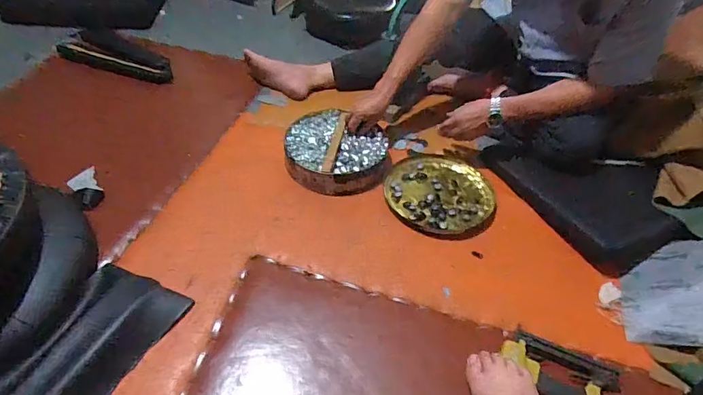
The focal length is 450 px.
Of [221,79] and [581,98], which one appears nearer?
[581,98]

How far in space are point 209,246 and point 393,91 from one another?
0.571 meters

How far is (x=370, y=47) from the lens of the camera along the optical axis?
4.118 ft

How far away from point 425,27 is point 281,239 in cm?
62.5

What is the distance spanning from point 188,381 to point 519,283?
652mm

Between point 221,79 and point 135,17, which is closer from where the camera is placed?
point 221,79

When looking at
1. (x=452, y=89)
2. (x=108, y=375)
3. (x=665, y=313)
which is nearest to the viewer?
(x=108, y=375)

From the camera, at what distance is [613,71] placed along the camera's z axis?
3.305ft

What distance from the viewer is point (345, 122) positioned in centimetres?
113.0

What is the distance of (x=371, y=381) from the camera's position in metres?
0.738

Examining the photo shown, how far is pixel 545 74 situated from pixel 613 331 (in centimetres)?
65.6

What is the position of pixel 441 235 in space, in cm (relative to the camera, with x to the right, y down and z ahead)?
(19.6, 8.4, 97.4)

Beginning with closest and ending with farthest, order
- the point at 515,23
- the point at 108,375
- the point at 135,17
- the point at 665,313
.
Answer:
1. the point at 108,375
2. the point at 665,313
3. the point at 515,23
4. the point at 135,17

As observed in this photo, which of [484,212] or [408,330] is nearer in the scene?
[408,330]

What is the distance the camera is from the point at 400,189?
1.057 metres

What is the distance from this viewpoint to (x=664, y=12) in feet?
3.043

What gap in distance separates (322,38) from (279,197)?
2.619 feet

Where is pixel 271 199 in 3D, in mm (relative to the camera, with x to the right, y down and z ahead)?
(-182, 4, 1016)

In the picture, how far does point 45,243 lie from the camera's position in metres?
0.788

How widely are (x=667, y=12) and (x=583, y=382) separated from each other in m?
0.764

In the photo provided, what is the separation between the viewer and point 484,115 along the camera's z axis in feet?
3.456

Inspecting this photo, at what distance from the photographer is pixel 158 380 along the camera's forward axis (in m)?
0.728

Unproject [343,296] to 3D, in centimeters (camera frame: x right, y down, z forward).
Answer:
(-1.5, 19.1, 86.3)
